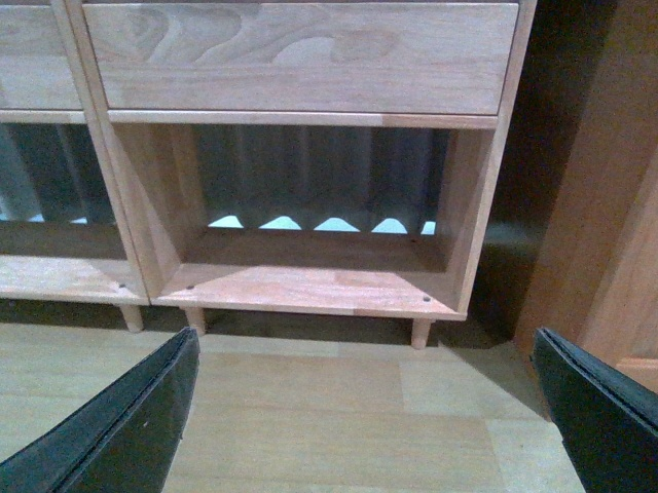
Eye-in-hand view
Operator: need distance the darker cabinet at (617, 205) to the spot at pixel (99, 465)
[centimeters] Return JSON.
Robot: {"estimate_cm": 63.1}
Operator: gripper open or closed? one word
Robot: open
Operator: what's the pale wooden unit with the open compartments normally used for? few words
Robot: storing or displaying things
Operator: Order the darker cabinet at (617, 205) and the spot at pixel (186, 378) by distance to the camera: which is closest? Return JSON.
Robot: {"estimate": "spot at pixel (186, 378)"}
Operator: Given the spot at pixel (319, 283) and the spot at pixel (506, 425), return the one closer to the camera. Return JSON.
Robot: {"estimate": "spot at pixel (506, 425)"}
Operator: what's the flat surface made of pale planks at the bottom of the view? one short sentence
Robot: It's a light wood-look floor.
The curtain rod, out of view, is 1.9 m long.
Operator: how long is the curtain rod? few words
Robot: 1.9 m
